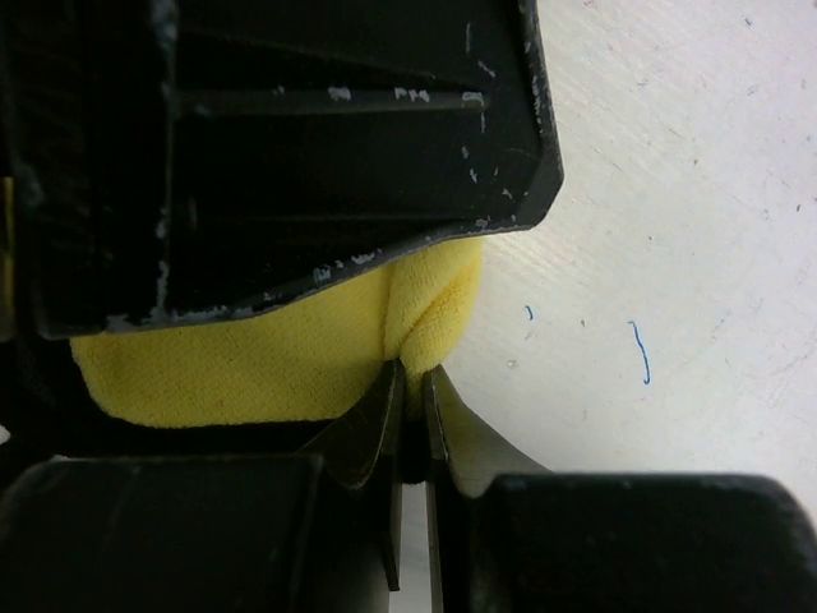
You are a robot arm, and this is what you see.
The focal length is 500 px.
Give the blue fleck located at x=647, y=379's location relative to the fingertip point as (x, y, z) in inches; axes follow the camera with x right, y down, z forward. (3.2, 0.2, 1.1)
